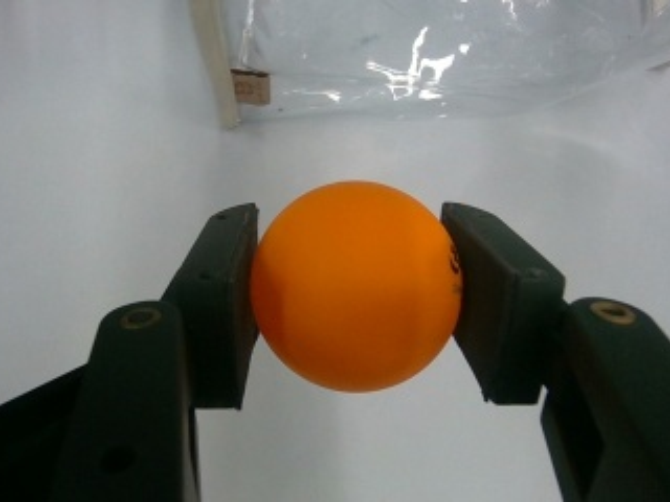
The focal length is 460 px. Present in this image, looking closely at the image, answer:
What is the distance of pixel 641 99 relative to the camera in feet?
0.838

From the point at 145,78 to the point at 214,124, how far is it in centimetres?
5.0

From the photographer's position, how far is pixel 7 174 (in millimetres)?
262

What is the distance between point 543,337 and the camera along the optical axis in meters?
0.079

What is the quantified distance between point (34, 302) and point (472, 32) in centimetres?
29.8

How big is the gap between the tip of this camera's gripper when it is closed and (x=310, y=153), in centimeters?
16.1

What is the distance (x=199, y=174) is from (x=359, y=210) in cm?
19.1

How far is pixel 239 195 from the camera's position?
260 millimetres

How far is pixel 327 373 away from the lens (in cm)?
9.0

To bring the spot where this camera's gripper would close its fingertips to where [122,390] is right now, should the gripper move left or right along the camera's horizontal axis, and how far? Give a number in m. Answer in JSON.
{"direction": "left", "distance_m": 0.031}

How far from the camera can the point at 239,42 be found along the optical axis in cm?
26.2

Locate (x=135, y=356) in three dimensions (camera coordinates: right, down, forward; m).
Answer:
(-0.028, 0.015, 0.063)

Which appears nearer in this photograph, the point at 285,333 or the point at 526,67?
the point at 285,333

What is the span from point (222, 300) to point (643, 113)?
0.274 m

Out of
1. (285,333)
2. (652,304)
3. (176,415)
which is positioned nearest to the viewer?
(176,415)

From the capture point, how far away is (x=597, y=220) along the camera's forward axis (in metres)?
0.256

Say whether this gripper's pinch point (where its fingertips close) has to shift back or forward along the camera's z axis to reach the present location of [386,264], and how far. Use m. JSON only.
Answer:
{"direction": "back", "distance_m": 0.026}

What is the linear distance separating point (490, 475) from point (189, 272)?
0.799 ft

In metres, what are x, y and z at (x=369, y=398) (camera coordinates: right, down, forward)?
(0.019, 0.083, 0.258)

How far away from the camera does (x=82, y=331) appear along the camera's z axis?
26.2cm

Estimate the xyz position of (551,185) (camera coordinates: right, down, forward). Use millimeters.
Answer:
(120, -37, 257)

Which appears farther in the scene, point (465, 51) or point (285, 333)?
point (465, 51)

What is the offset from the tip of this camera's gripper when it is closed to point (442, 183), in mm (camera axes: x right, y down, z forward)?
(56, -45, 146)

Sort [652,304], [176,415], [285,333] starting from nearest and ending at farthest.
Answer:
[176,415], [285,333], [652,304]

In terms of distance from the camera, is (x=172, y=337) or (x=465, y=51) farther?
(x=465, y=51)

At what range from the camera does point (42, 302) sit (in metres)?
0.262
